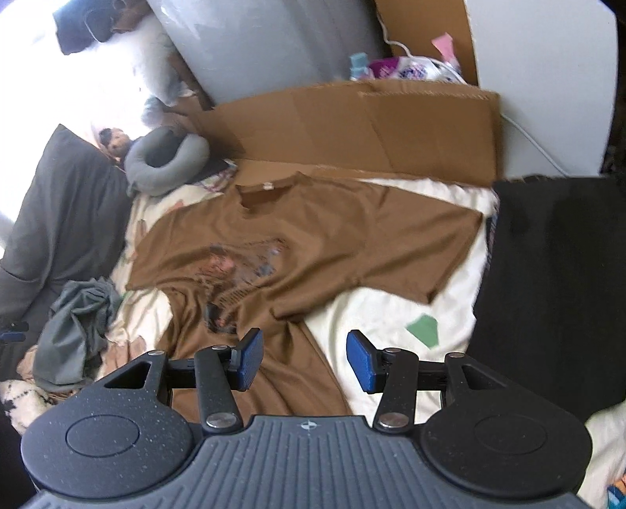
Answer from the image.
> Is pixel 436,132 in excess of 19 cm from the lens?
yes
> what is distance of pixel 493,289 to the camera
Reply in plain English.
The estimated depth of pixel 493,289 from the camera is 28.8 cm.
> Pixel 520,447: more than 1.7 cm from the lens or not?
yes
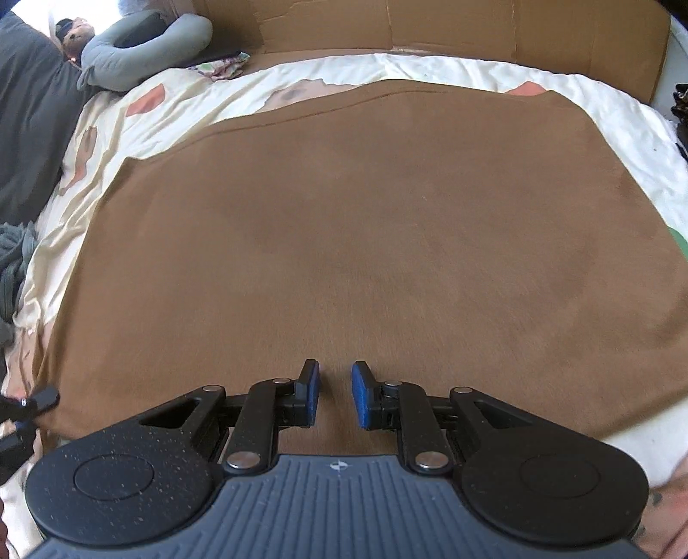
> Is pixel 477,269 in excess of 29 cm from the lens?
no
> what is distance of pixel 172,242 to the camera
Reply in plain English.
The estimated depth of pixel 172,242 from the camera is 24.7 cm.
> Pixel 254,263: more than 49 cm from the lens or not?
no
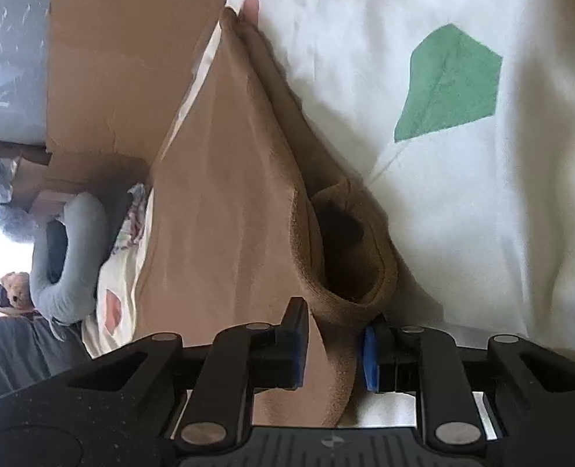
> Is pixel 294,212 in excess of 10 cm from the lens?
yes
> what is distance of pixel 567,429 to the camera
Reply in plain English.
The estimated depth of pixel 567,429 from the camera is 4.8 cm.
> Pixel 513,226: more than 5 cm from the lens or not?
yes
